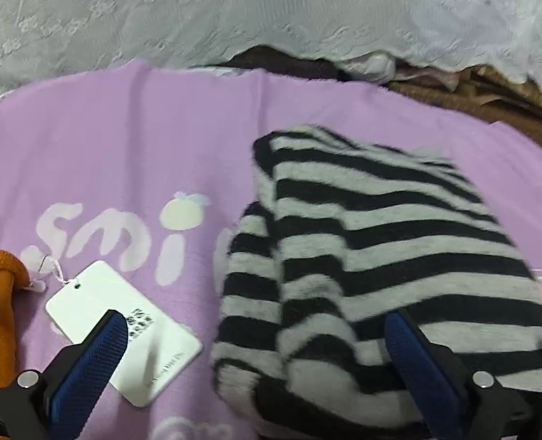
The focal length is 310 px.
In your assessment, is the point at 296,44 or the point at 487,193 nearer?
the point at 487,193

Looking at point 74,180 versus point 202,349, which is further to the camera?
point 74,180

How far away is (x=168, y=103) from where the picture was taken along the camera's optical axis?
33.3cm

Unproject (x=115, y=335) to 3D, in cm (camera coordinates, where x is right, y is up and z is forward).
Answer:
(-5.5, -4.1, 9.7)

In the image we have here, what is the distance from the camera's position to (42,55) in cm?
43.3

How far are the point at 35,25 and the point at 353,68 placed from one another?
2.049 feet

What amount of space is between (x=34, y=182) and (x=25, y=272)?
13.8 centimetres

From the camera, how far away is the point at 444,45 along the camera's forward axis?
0.452m

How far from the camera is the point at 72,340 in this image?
5.10 inches

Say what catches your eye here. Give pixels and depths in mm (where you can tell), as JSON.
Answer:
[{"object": "purple printed bed sheet", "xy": [106, 168], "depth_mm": 247}, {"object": "fuzzy black-and-grey striped sweater", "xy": [366, 270]}]

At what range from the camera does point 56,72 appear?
0.468 meters

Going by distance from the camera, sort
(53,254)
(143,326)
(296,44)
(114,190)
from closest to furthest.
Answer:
(143,326) → (53,254) → (114,190) → (296,44)

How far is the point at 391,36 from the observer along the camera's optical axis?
466 mm

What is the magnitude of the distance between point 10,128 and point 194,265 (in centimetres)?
37.6

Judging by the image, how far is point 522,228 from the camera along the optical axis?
25.7 cm

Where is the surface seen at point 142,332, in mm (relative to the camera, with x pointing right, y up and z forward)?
(-65, -58, 144)

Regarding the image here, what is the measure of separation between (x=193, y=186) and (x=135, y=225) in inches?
2.40

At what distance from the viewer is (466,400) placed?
0.191 ft
